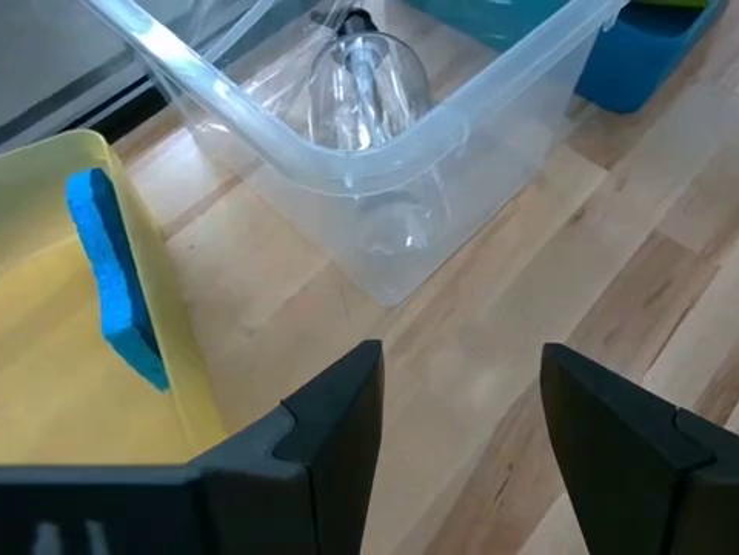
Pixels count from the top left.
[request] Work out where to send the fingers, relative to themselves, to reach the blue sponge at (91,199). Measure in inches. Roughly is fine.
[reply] 7 inches to the left / 0 inches up / 6 inches forward
